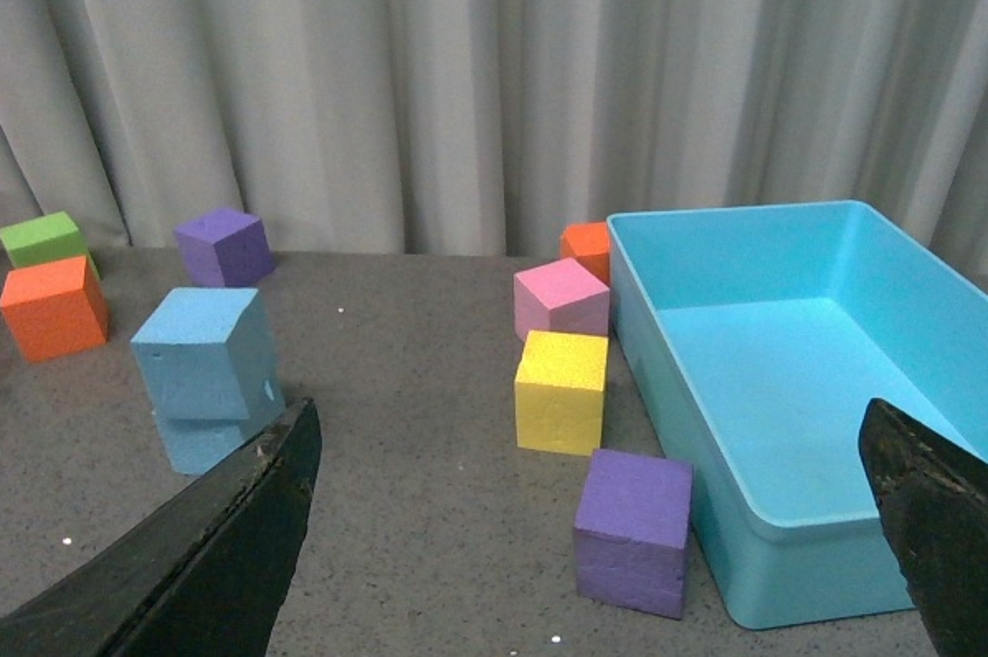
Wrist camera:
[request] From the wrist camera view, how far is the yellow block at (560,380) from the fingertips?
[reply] It measures 333 mm.
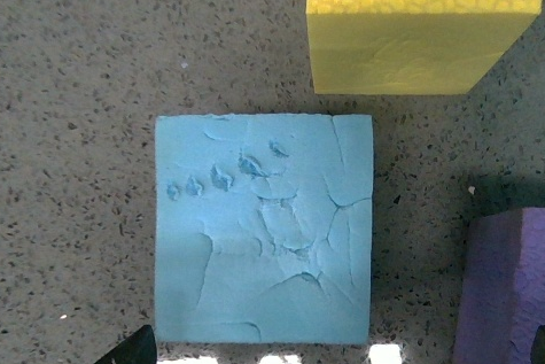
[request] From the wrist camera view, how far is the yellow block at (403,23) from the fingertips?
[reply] It measures 79 mm.
